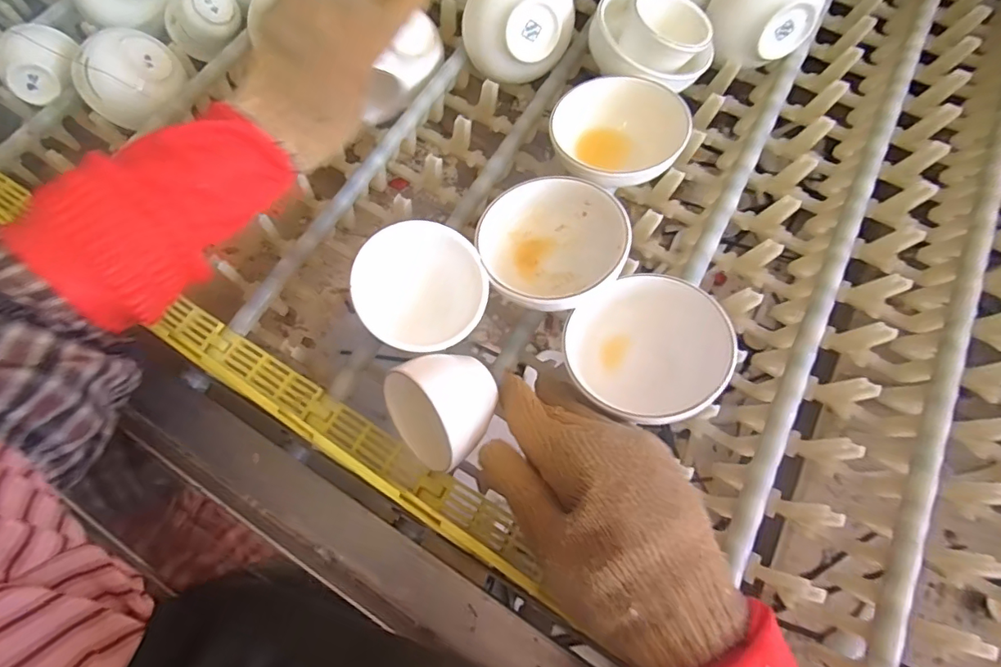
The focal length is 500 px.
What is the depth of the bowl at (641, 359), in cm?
37.6
